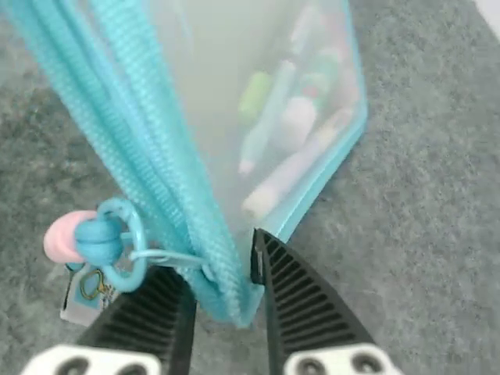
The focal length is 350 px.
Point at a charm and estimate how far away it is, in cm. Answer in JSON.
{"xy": [77, 237], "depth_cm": 8.4}
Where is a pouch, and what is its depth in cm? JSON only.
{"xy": [235, 94], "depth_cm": 16.9}
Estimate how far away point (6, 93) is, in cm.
18.3
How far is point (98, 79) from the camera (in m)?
0.07
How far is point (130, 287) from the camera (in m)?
0.09
